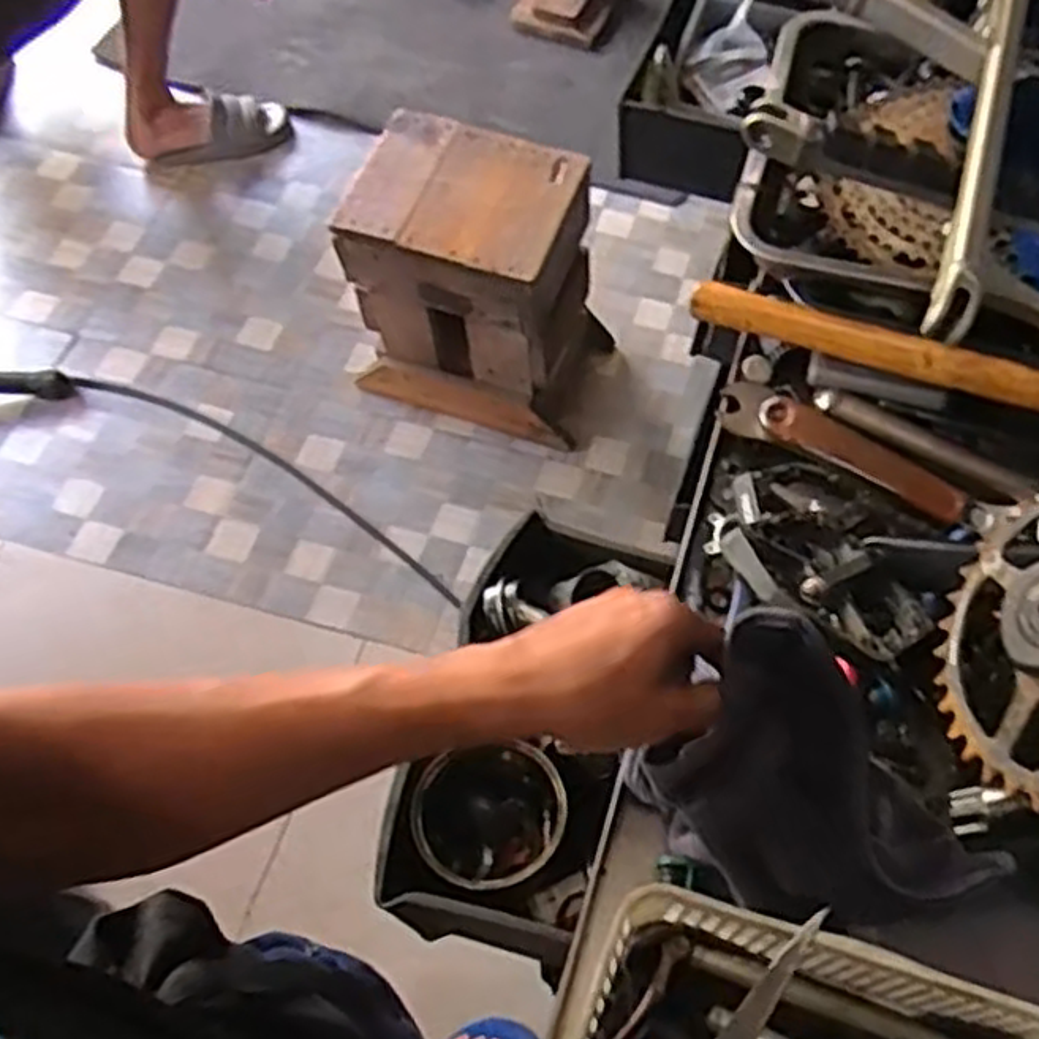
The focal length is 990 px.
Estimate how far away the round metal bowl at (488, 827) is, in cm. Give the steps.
Edge pixels: (408, 817), (567, 817)
True size ≈ 10.9 cm
Apparent size = 567 − 408 = 159 px
Distance = focal length × true size / apparent size = 990 × 10.9 / 159 = 67.9 cm
